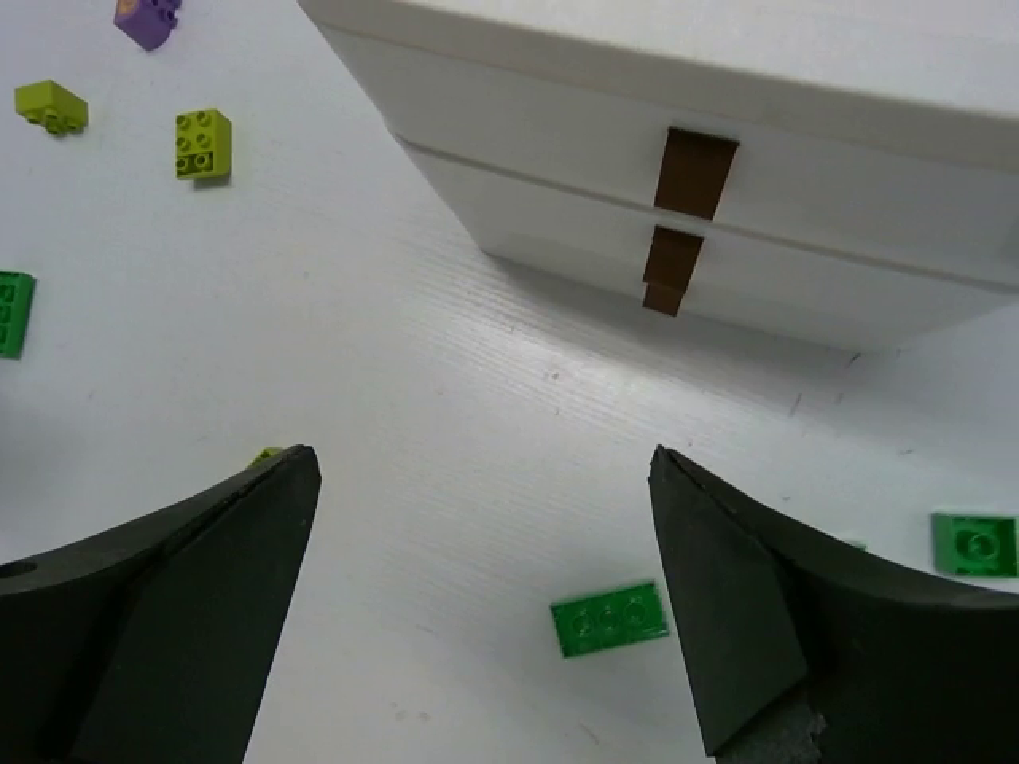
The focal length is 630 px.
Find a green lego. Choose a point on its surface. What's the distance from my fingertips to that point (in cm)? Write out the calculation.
Where the fingertips would meet: at (483, 461), depth ≈ 14.9 cm
Green lego: at (624, 616), depth ≈ 36.1 cm
Ahead = object depth - fingertip depth = 36.1 - 14.9 = 21.2 cm
Right of the fingertips ≈ 7.3 cm
Down from the fingertips ≈ 11.4 cm
Total distance = √(ahead² + right² + down²) = √(21.2² + 7.3² + 11.4²) = 25.2 cm
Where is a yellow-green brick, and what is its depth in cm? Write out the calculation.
Pixel: (48, 104)
Edges: (41, 123), (62, 87)
Apparent span = √((62 - 41)² + (123 - 87)²) = 42 px
Real span ≈ 3.1 cm
Distance from the camera = focal length × real span / apparent span = 630 × 3.1 / 42 = 46.5 cm
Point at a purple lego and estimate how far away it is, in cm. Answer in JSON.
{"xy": [147, 23], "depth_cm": 45.3}
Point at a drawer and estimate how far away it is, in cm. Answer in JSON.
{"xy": [935, 218], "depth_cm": 17.6}
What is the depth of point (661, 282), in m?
0.300
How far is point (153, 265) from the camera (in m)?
0.456
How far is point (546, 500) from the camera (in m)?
0.386
